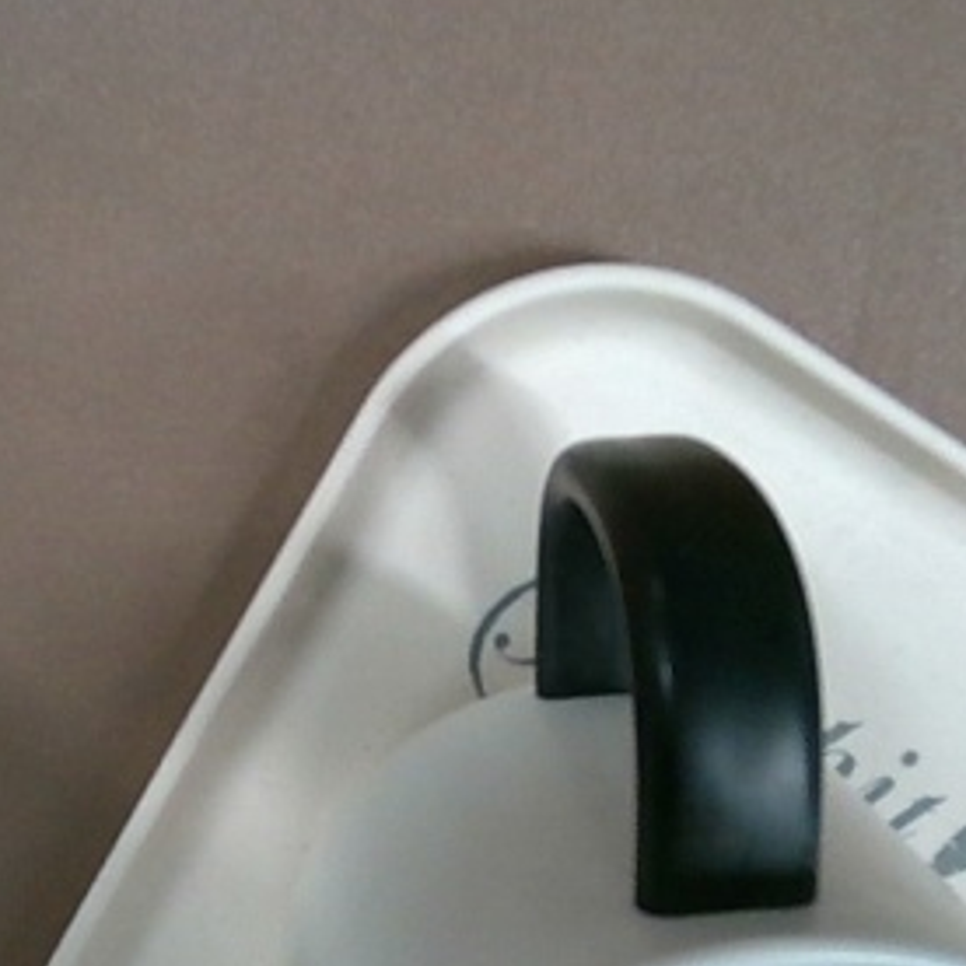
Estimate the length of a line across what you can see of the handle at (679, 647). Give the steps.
Actual size ≈ 4.2 cm
Edges: (679, 439), (679, 915)
Apparent size = 915 - 439 = 476 px
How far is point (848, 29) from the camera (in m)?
0.17
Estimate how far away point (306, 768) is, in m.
0.18
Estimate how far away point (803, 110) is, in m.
0.17
